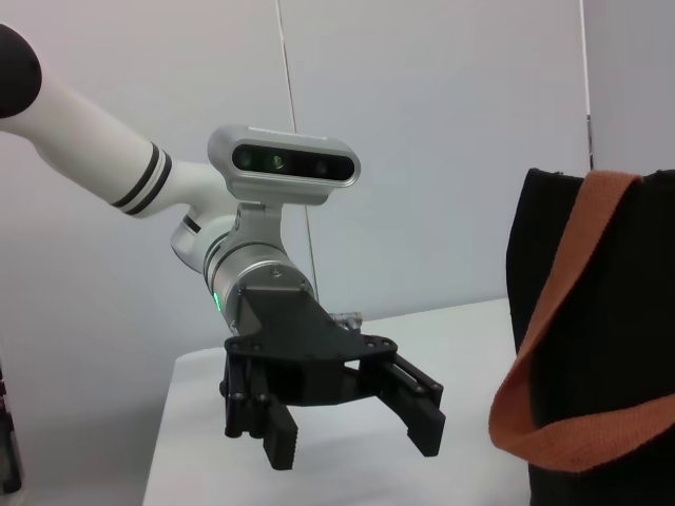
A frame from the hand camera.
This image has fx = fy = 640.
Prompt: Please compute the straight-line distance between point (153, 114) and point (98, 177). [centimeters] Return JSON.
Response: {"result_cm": 26.7}

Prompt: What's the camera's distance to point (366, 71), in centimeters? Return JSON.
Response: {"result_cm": 80.1}

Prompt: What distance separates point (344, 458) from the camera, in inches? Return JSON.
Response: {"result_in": 18.7}

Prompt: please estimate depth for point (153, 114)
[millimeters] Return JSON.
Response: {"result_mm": 758}

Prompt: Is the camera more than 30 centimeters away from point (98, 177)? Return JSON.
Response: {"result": true}

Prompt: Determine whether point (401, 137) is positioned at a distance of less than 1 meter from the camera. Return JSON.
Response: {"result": true}

